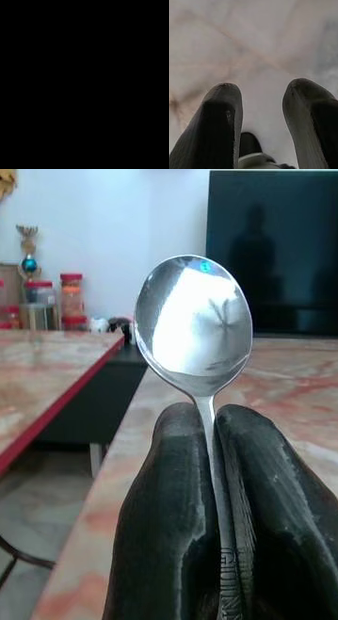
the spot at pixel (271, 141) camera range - 66.5 cm
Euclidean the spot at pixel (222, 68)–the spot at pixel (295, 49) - 19.4 cm
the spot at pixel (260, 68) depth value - 67.9 cm
